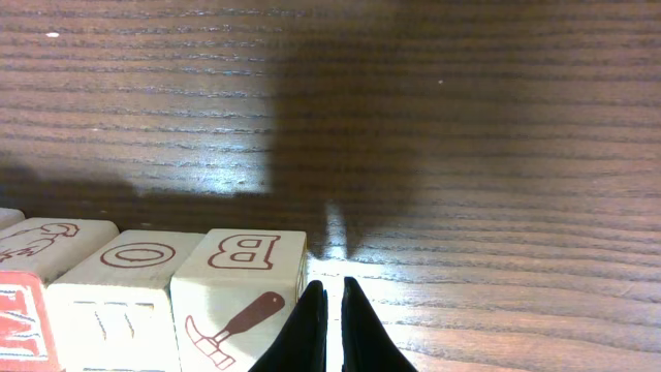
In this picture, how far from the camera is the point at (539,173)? Approximately 9.9cm.
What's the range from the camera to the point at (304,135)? Approximately 9.7cm.
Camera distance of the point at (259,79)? Looks like 9.3cm.
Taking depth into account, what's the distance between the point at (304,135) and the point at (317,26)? Just about 2.9cm.
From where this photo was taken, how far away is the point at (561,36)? I'd estimate 8.8cm.
